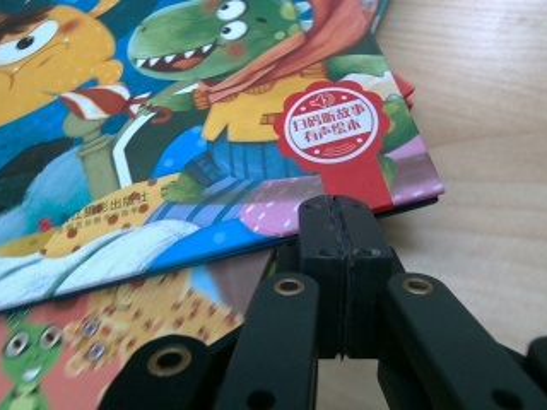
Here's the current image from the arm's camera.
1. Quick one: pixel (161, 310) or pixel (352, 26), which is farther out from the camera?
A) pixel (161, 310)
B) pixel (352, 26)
B)
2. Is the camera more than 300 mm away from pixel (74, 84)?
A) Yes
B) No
B)
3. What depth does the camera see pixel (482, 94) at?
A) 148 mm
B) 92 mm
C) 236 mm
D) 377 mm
A)
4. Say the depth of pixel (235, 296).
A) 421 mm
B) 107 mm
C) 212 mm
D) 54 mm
B)
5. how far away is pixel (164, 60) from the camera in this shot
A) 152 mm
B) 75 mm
A)
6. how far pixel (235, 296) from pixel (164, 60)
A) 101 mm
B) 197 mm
A)
